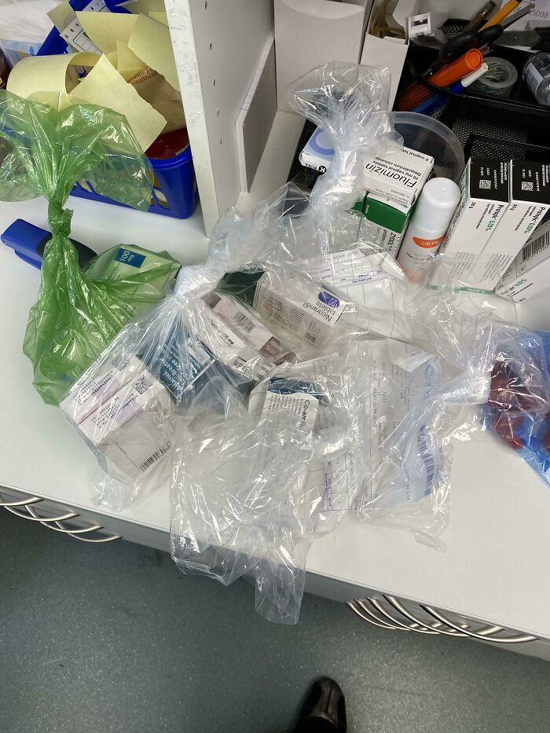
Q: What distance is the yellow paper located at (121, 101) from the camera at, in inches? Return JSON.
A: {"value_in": 29.0}
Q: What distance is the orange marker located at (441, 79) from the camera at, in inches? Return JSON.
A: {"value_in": 29.8}
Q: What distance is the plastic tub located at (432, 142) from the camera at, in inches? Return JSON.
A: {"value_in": 29.8}
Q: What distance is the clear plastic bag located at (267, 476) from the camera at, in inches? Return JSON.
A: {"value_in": 27.0}
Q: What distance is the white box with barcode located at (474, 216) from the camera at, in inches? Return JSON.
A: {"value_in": 26.4}
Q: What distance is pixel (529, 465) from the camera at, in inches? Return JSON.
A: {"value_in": 28.6}
